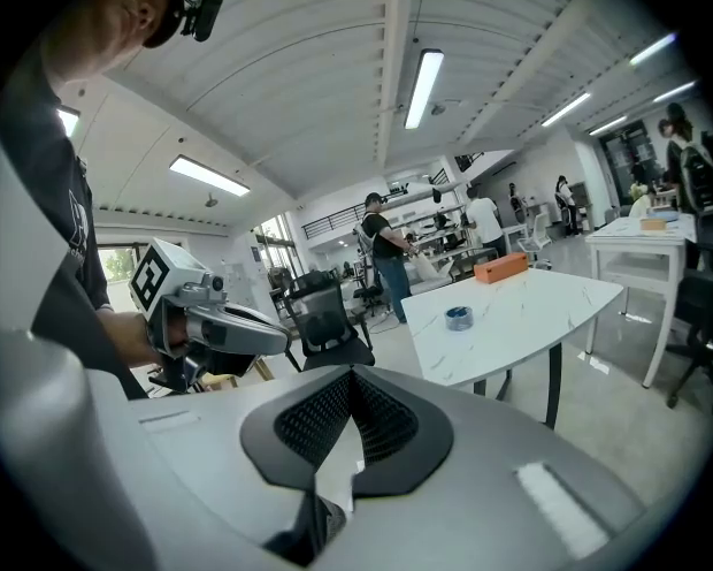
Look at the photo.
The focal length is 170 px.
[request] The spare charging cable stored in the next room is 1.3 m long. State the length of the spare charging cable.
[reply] 1.3 m
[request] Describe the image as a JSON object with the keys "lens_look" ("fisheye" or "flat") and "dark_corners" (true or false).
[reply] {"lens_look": "fisheye", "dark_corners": true}
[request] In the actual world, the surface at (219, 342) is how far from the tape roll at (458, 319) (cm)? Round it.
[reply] 57
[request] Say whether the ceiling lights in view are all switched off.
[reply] No, they're lit.
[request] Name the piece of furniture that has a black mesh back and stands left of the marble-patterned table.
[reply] It is an office chair.
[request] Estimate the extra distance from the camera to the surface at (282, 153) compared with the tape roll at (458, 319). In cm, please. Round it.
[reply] 156
